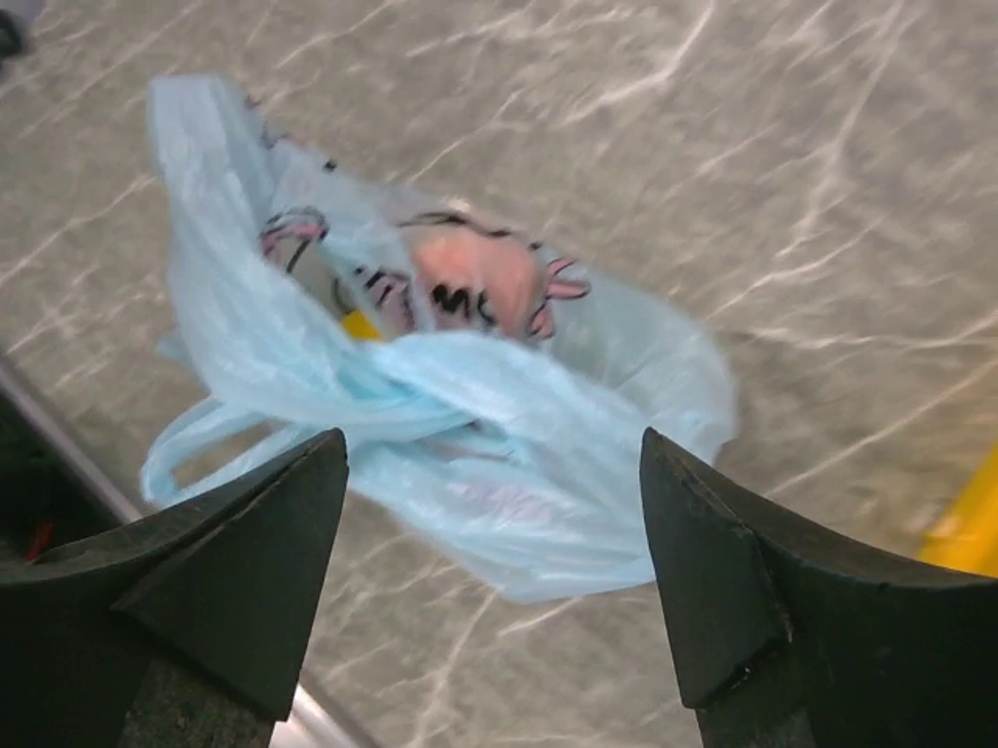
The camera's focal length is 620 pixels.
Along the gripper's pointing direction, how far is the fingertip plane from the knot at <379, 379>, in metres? Roughly 0.071 metres ahead of the tips.
